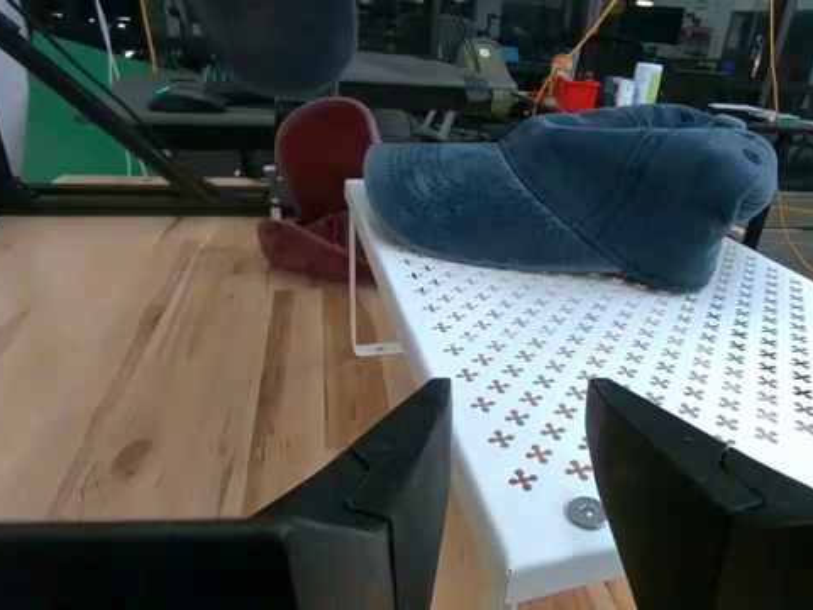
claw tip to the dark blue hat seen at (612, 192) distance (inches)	7
